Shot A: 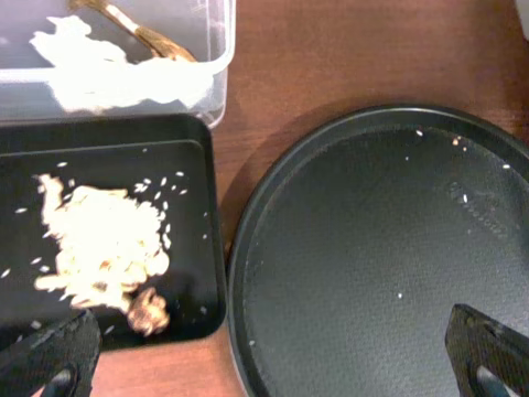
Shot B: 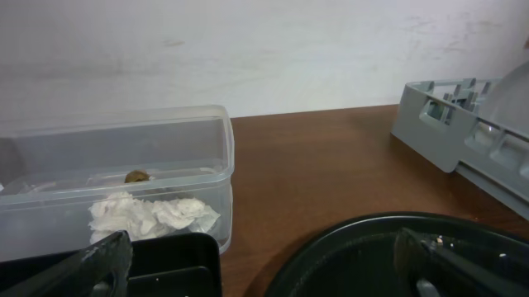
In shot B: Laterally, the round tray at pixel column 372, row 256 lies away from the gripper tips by 11.8 cm right.
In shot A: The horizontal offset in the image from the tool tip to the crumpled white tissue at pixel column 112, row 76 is 11.3 cm left.
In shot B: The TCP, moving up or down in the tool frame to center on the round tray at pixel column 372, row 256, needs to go 15.9 cm down.
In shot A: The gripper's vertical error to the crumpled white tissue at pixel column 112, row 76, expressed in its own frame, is 4.0 cm up.
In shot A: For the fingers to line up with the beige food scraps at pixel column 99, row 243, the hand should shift 15.0 cm left.
